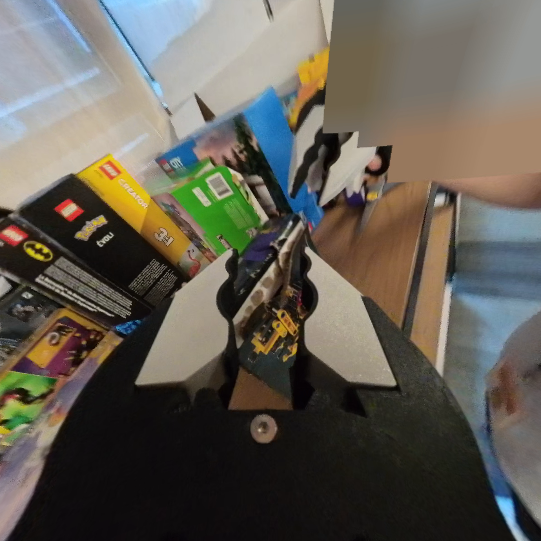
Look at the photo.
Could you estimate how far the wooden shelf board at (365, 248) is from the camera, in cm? approximately 33.0 cm
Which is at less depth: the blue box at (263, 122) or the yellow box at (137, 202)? the blue box
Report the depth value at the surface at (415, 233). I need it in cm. approximately 30.5 cm
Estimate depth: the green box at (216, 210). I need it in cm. approximately 33.1 cm
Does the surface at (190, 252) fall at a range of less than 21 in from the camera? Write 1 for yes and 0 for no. 1
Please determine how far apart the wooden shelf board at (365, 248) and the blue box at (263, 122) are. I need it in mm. approximately 222 mm
